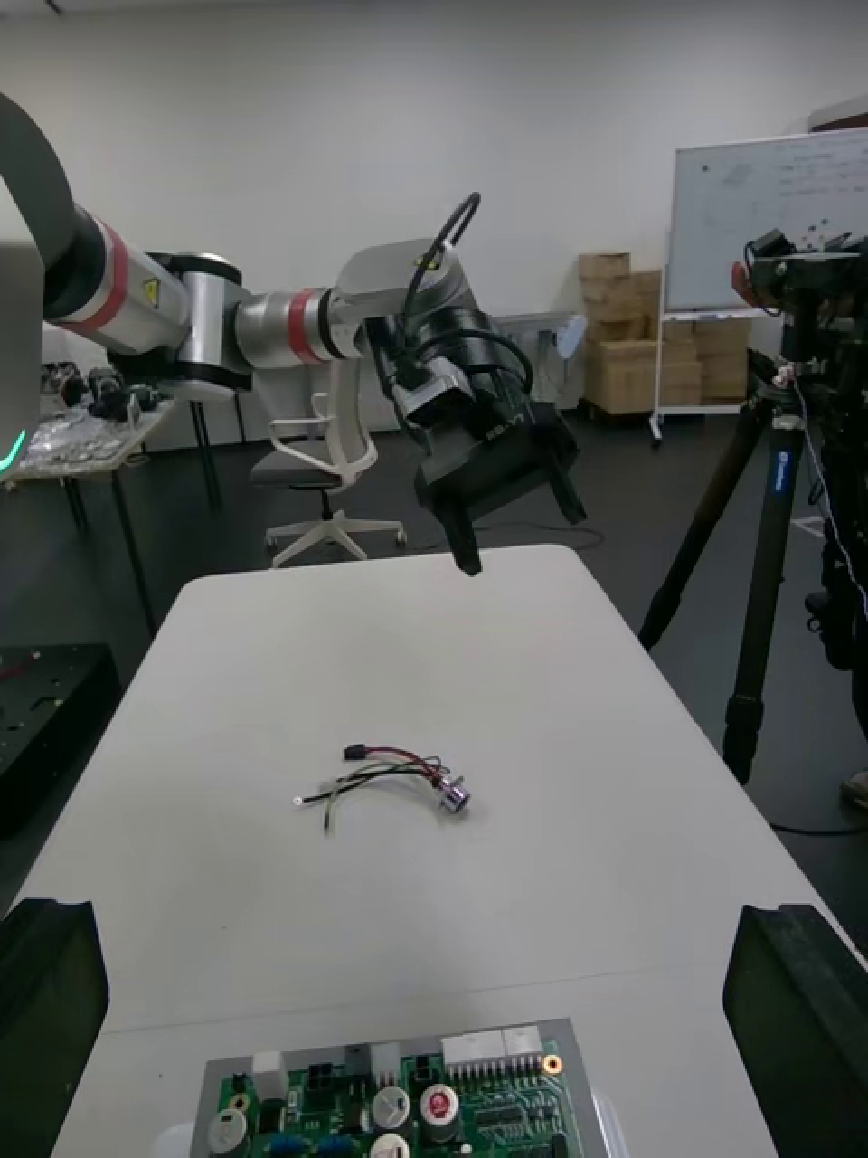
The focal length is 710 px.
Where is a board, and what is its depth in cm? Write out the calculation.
Location: (400, 1095)
Edges: (203, 1089), (586, 1089)
Size in pixels = 586 - 203 = 383 px
Real size ≈ 19.1 cm
Depth = focal length × real size / size in pixels = 710 × 19.1 / 383 = 35.4 cm
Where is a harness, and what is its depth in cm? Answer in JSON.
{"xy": [452, 793], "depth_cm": 73.9}
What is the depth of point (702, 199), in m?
4.143
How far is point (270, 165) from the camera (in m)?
4.415
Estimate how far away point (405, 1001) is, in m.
0.549
